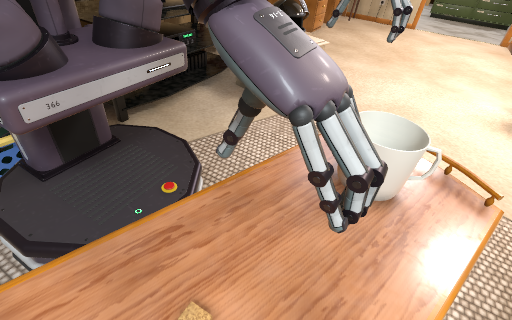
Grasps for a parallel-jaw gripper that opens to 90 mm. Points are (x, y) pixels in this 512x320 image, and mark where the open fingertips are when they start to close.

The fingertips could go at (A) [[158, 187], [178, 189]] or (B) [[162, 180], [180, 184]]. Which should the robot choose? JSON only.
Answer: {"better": "A", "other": "slips"}

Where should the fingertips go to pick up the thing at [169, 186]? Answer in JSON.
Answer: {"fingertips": [[157, 186], [180, 188]]}

